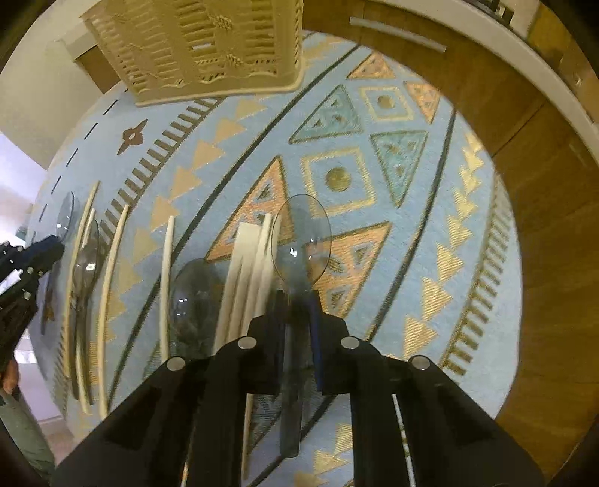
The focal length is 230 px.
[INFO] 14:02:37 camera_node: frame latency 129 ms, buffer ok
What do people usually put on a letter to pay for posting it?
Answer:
A postage stamp
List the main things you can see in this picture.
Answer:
Spoons, pale sticks, basket, patterned tablecloth, black gripper
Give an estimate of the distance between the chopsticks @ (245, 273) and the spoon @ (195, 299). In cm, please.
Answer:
3.8
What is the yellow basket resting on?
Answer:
The yellow basket is resting on the round table covered with a patterned cloth.
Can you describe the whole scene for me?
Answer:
A black gripper reaches over a round table covered with a light blue cloth that has triangles, squares and stripes on it. Dark spoons and pale sticks are laid out on the cloth, and a yellow basket stands near the far edge. Brown wooden surfaces can be seen beyond the table.
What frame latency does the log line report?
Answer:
129 ms
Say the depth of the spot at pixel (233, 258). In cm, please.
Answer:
13.7
